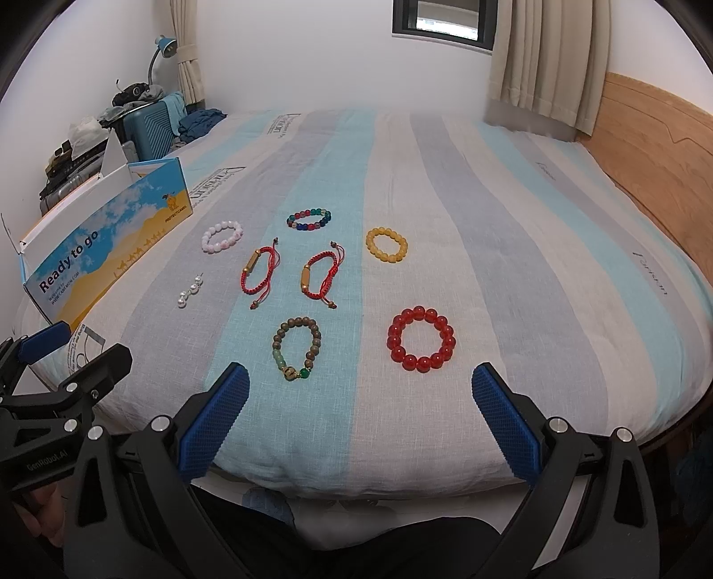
Input: What is the distance between the camera and point 502,99 in cm?
Output: 89.0
Input: What is the distance between the camera and the striped bedspread near 446,187 in cm?
Output: 55.5
Input: What is the distance between the camera and point 422,253 in cm?
Output: 36.8
Input: What is the distance between the camera and point 147,152 in cm?
Output: 77.4
